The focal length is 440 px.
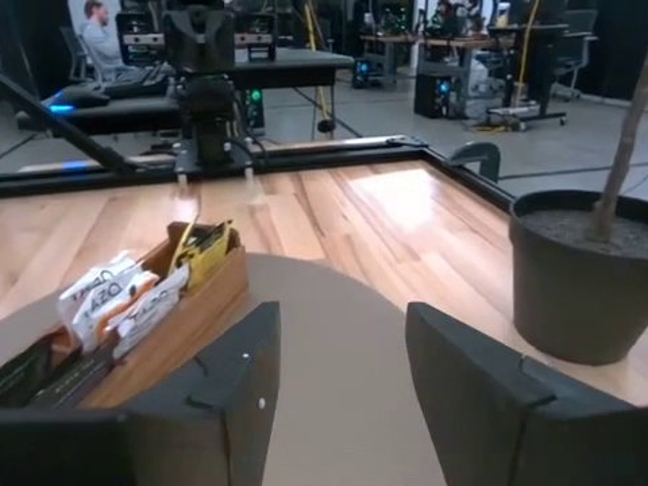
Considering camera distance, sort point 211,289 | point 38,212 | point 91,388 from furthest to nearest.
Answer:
point 38,212, point 211,289, point 91,388

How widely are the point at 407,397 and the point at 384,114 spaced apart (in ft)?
16.924

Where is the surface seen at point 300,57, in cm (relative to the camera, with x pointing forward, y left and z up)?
(110.7, 6.1, 47.0)

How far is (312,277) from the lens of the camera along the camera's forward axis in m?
0.433

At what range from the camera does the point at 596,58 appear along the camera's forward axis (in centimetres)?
547.2

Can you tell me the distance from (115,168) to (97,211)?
0.371 feet

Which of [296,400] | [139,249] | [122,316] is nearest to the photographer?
[122,316]

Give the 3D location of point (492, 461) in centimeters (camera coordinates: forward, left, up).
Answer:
(7.0, -2.7, -3.5)

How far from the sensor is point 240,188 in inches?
26.43

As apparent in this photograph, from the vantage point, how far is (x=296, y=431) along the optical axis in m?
0.269

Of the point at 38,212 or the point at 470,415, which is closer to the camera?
the point at 470,415

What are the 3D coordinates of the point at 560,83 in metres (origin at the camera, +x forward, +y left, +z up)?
(5.834, -3.100, 2.095)

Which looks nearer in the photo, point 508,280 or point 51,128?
point 508,280

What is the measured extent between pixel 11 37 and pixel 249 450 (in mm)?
5147

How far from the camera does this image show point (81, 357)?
0.231 m

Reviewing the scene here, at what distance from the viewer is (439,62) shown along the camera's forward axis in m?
4.985

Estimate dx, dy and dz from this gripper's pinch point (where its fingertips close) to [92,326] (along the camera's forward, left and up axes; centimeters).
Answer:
(13.6, 13.9, -2.9)

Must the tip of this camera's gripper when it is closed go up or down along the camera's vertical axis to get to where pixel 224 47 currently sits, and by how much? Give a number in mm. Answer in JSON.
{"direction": "up", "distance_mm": 247}

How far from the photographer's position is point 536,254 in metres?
0.301

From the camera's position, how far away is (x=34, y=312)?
0.382 m

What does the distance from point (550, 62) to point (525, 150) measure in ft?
4.230

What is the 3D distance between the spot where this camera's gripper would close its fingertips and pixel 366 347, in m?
0.240

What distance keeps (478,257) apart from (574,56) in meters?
5.937

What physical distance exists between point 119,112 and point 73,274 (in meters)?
0.663

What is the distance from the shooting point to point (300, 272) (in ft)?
1.447

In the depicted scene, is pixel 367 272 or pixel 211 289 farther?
pixel 367 272

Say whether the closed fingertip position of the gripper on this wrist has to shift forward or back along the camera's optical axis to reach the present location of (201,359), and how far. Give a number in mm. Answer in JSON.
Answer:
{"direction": "back", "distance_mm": 38}
